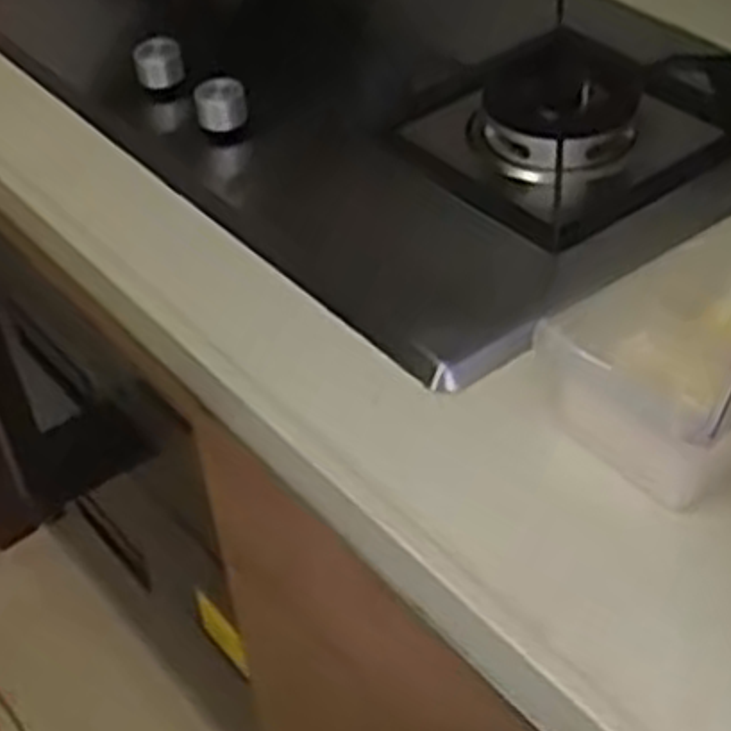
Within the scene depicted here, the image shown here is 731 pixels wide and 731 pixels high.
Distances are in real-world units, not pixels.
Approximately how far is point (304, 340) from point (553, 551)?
0.749 ft

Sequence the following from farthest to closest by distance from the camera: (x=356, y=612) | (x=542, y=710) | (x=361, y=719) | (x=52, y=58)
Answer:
(x=52, y=58)
(x=361, y=719)
(x=356, y=612)
(x=542, y=710)

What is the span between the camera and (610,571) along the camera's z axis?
0.618 meters

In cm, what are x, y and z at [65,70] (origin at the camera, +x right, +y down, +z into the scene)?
(-25.6, -25.0, 104.7)

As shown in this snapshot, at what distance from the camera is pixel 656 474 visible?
64.7 cm

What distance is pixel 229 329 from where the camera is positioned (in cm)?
77.4

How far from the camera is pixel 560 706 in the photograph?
57.0 centimetres

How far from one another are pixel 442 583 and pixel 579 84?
0.450 meters

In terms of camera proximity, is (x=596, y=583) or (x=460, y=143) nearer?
(x=596, y=583)

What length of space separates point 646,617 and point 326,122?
524mm

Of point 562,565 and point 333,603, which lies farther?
point 333,603

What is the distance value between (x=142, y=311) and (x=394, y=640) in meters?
0.271

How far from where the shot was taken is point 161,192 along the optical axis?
0.884 meters

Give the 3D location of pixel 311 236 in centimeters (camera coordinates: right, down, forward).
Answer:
(-3.7, -8.7, 83.4)

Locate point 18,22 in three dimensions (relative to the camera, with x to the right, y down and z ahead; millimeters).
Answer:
(-318, -314, 1132)

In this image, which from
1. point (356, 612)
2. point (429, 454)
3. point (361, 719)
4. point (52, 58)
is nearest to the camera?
point (429, 454)

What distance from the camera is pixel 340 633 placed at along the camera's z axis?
0.824m

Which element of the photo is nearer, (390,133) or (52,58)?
(390,133)

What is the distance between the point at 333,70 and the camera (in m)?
1.076

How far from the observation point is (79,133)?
3.175 ft

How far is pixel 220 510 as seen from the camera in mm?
940

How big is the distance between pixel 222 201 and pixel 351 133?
0.129m

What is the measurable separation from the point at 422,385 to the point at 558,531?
0.136 metres
